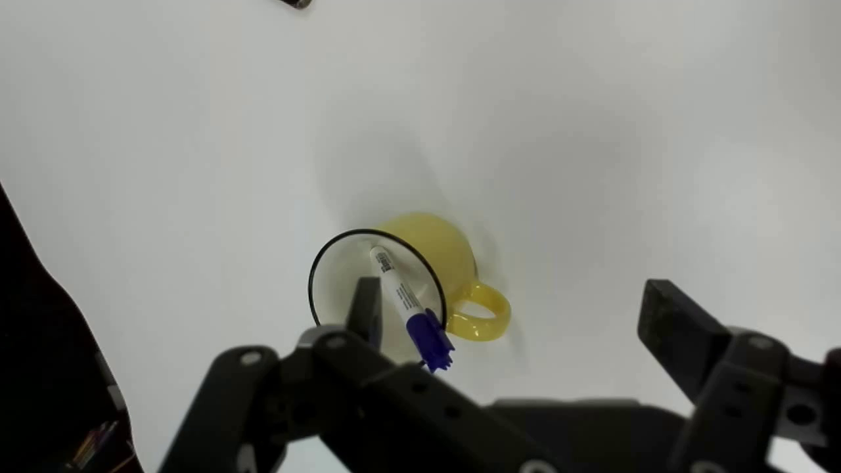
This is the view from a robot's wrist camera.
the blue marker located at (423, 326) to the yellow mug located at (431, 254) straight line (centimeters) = 4.5
